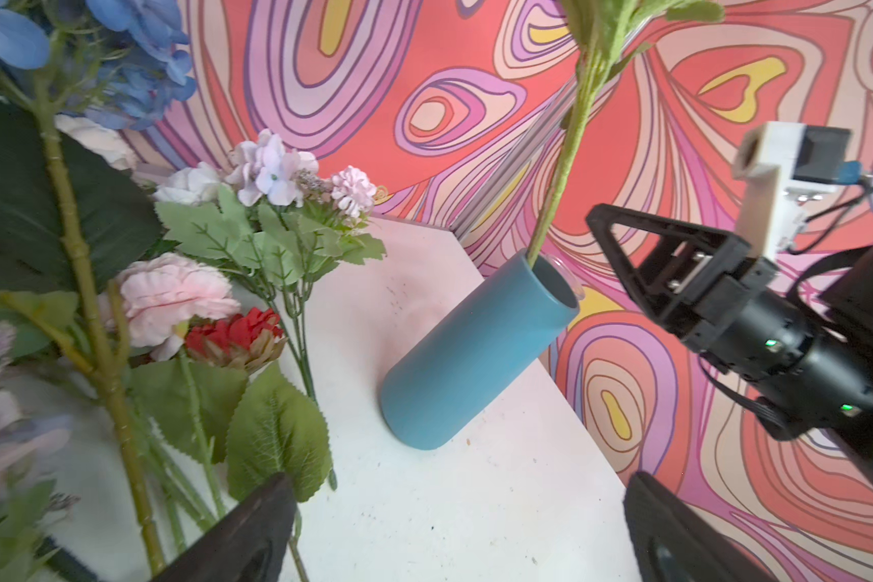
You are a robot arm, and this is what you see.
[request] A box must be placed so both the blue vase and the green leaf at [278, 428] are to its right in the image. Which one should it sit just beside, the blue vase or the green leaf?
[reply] the green leaf
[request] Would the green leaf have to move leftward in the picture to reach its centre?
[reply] no
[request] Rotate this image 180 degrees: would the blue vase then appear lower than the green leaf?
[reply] yes
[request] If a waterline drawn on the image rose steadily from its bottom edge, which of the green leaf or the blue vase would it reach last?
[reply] the blue vase
